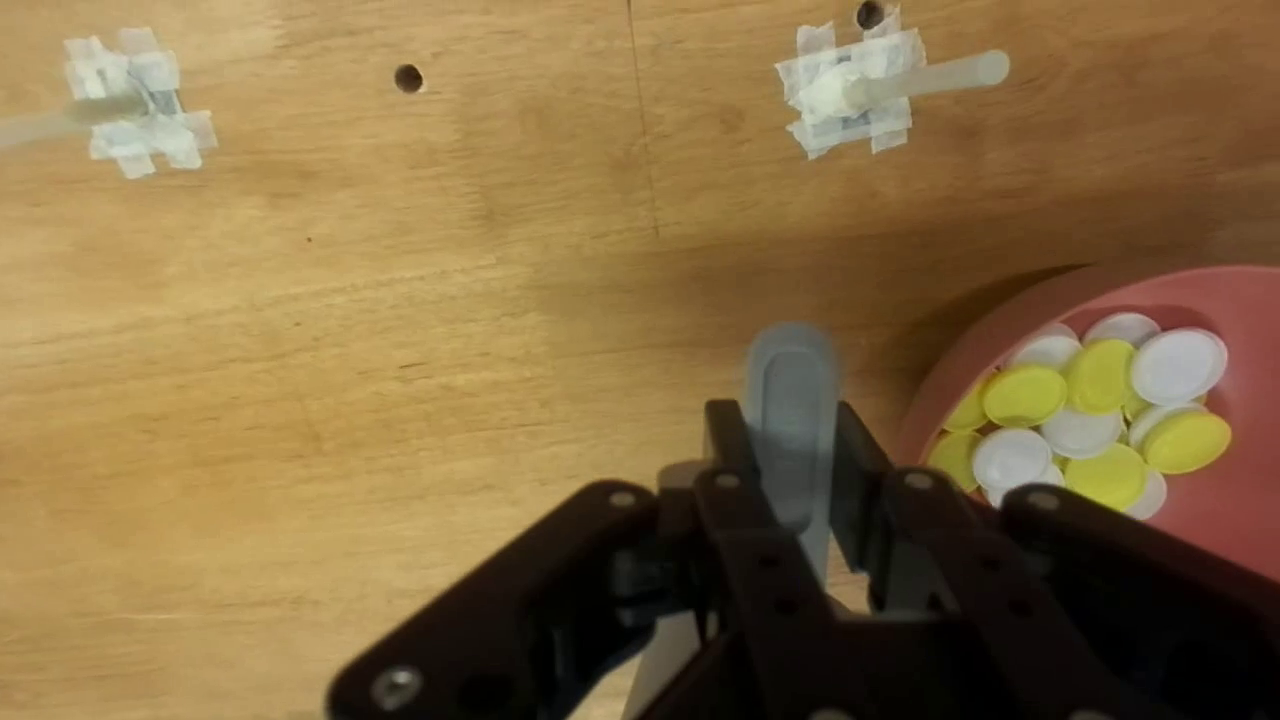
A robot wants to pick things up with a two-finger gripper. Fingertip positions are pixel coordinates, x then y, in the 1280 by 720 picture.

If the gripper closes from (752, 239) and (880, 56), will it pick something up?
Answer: No

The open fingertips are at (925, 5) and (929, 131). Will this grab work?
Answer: Yes

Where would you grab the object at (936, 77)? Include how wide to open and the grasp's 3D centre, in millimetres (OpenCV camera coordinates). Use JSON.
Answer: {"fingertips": [[840, 65], [1026, 111]], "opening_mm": 51, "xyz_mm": [76, -72, 192]}

